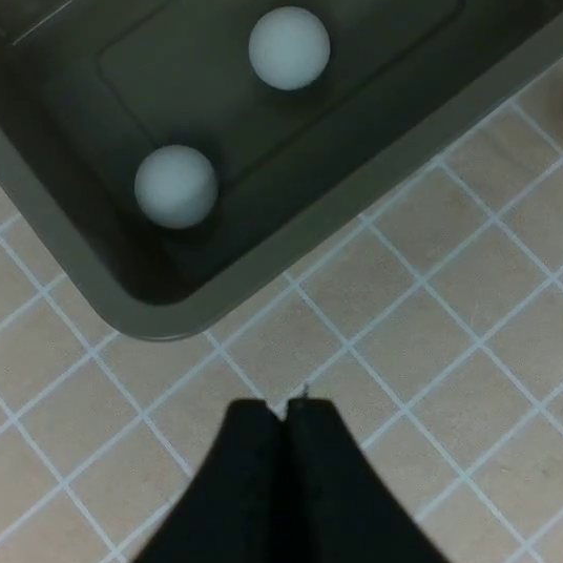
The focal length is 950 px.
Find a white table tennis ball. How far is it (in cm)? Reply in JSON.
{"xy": [291, 40], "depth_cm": 44.0}
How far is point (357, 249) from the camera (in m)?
0.463
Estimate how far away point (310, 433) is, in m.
0.104
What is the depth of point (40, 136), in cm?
43.4
